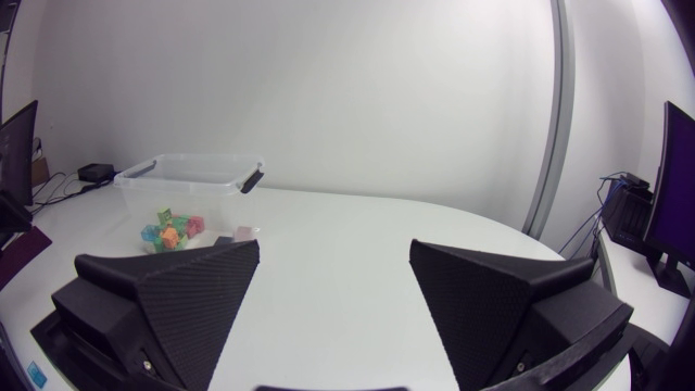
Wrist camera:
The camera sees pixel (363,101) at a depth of 71.2 cm.
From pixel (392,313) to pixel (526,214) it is 82.2 cm.
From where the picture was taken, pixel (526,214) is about 79.0 cm away.
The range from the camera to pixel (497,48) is 60.5 cm.
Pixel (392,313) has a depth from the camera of 34.0 cm.
